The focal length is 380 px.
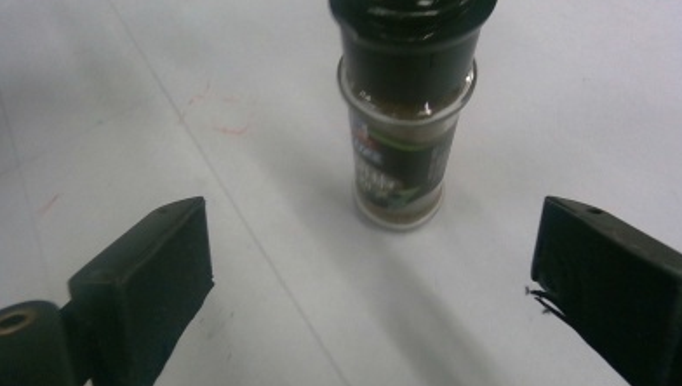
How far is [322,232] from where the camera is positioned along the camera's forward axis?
17.5 cm

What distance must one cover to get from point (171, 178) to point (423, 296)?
141mm

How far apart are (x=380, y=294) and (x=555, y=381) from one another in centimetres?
7.0

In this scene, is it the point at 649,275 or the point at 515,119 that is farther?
the point at 515,119

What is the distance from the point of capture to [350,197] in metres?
0.18

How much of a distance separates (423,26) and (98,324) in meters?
0.09

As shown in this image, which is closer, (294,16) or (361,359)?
(361,359)

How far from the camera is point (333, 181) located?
0.19m

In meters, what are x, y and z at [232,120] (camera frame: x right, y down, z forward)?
(-0.062, -0.041, 0.216)

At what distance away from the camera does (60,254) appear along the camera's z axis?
0.18 metres

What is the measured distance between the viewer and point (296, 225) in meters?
0.18

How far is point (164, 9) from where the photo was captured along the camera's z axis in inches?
10.96

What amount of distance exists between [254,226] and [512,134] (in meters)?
0.14

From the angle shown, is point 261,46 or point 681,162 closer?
point 681,162

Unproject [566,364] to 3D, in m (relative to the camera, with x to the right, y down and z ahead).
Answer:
(0.083, 0.063, 0.139)

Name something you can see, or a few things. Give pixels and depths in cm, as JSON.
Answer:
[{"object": "jar", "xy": [404, 115], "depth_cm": 10.8}]

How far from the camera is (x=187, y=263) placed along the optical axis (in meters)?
0.08

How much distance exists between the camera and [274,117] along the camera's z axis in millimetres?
214
